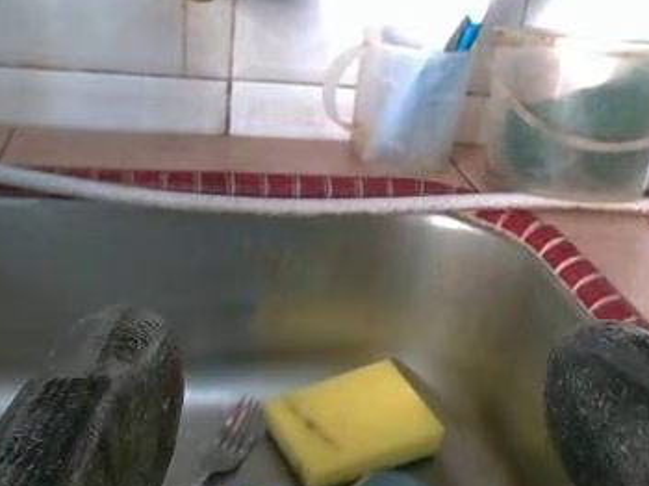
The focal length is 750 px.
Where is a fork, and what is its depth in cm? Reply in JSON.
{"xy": [241, 429], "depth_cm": 46.1}
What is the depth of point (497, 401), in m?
0.44
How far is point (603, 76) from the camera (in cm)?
39.7
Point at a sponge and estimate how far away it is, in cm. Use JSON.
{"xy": [343, 427], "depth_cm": 44.5}
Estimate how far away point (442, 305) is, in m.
0.46
